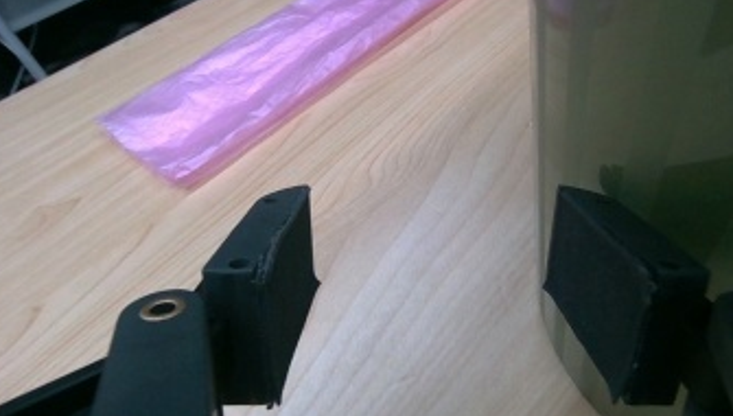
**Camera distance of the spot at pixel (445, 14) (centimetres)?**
~36.2cm

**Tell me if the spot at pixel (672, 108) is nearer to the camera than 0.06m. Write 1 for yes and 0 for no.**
0

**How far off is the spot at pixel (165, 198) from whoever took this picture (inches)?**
~10.9in

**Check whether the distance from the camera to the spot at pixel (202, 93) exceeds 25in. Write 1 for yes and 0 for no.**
0

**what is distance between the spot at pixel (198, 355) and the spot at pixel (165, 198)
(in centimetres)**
~23.5cm

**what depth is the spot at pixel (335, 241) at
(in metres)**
~0.231m

